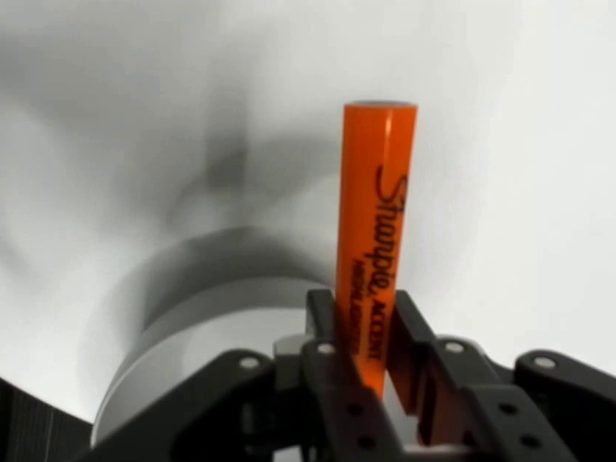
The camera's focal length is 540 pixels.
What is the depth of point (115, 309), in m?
0.30
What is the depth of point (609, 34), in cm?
24.9
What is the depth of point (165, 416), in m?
0.10
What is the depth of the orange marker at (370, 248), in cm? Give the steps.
Real size ≈ 1.6 cm
Endpoints: (337, 245), (399, 252)
Size in pixels = √((399 - 337)² + (252 - 245)²) = 62 px
Distance from the camera = focal length × real size / size in pixels = 540 × 1.6 / 62 = 13.9 cm
